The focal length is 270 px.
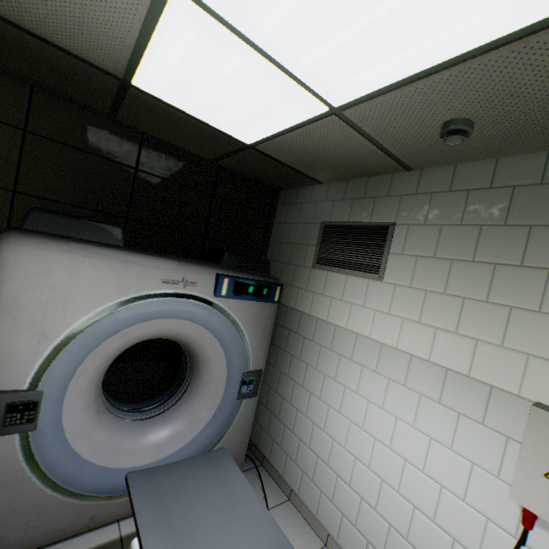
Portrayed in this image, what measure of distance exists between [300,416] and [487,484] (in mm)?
1591

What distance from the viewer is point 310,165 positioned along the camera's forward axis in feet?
8.59

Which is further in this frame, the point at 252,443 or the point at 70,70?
the point at 252,443

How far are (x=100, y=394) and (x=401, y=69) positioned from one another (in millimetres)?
2857

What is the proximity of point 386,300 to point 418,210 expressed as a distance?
2.52ft

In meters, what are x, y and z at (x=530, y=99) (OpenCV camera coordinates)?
(1.19, -0.81, 1.27)

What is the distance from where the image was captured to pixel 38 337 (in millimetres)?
1685

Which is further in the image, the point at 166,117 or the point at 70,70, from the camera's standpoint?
the point at 166,117

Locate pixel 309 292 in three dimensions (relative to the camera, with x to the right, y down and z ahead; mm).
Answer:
(382, 203, 3018)

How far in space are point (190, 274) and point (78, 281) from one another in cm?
74

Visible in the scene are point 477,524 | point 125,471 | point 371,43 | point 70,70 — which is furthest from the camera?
point 125,471

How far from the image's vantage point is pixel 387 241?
7.76ft

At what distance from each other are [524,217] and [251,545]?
2351 mm

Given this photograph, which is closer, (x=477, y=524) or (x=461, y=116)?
(x=461, y=116)

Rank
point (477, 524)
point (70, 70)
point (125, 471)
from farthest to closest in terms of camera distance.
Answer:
point (125, 471), point (70, 70), point (477, 524)

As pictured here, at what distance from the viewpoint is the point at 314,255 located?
9.93ft

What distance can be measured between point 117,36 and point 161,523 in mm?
2458

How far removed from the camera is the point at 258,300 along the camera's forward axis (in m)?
2.56

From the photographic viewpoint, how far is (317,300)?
9.52 ft

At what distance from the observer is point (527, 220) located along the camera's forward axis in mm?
1670

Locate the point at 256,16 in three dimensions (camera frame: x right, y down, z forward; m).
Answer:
(-0.07, -1.07, 1.14)

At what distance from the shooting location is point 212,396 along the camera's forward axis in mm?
2559

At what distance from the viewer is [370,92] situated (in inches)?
57.0
